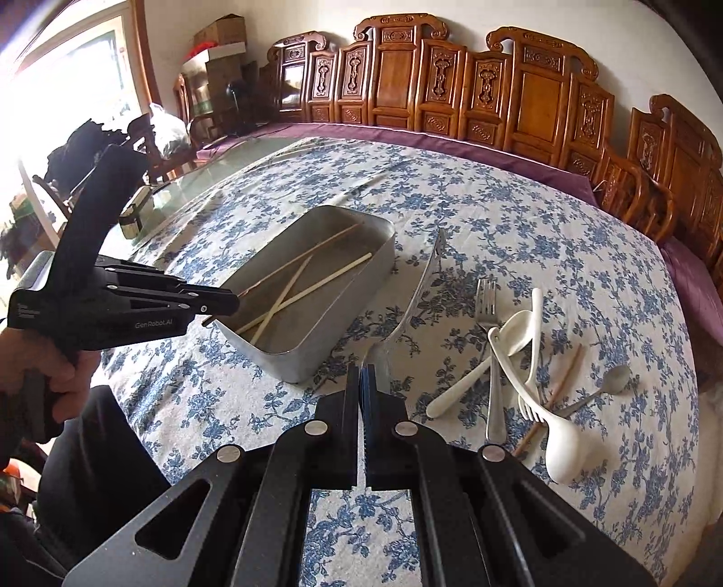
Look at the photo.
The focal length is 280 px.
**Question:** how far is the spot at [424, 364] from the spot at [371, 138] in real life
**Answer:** I get 43.9 inches.

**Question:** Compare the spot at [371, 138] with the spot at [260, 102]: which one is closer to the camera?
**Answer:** Closer: the spot at [371, 138]

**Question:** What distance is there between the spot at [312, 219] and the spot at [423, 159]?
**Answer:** I get 15.6 inches.

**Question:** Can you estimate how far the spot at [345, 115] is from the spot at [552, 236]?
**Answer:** About 53.9 inches apart.

